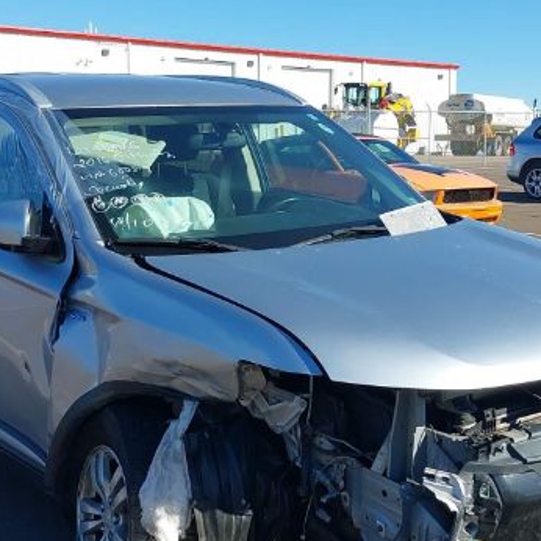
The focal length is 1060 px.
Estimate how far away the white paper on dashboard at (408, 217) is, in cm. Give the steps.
Edge pixels: (383, 226), (439, 212)
Actual size ≈ 24.4 cm
Size in the image = sqrt((439 - 383)^2 + (226 - 212)^2) = 58 px
Distance = focal length * actual size / size in the image = 1060 * 24.4 / 58 = 445.9 cm
